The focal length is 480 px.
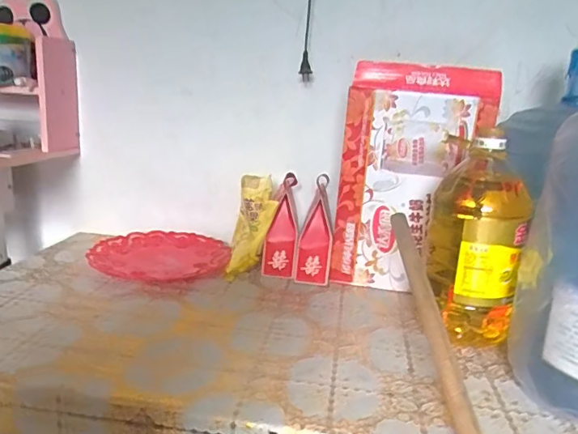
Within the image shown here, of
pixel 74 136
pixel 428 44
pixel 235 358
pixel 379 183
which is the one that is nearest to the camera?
pixel 235 358

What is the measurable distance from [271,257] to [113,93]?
541mm

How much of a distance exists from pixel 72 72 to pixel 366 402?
920 millimetres

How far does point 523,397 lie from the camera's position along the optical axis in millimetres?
682

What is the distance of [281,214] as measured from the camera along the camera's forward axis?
105.1 cm

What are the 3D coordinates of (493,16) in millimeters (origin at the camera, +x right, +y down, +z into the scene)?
(428, -419, 1011)

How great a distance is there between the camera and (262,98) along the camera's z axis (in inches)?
45.40

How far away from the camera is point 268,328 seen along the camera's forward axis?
831 mm

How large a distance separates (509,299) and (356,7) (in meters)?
0.677

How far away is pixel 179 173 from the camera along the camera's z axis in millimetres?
1290

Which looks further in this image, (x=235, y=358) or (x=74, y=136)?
(x=74, y=136)

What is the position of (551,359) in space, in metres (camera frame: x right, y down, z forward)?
(0.355, 0.192, 0.653)

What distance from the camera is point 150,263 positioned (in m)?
1.038

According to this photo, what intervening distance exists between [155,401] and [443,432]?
364mm

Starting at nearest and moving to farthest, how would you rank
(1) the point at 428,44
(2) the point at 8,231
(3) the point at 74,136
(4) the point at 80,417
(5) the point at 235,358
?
(4) the point at 80,417 → (5) the point at 235,358 → (1) the point at 428,44 → (3) the point at 74,136 → (2) the point at 8,231

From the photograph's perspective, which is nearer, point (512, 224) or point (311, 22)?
point (512, 224)

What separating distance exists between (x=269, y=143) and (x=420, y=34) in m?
0.440

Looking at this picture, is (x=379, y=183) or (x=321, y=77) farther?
(x=321, y=77)

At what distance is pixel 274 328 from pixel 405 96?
489mm

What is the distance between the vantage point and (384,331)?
0.857m

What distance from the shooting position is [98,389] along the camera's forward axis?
2.094 feet

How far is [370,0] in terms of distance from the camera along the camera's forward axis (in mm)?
1043

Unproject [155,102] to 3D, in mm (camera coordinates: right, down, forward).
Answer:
(-315, -270, 1138)
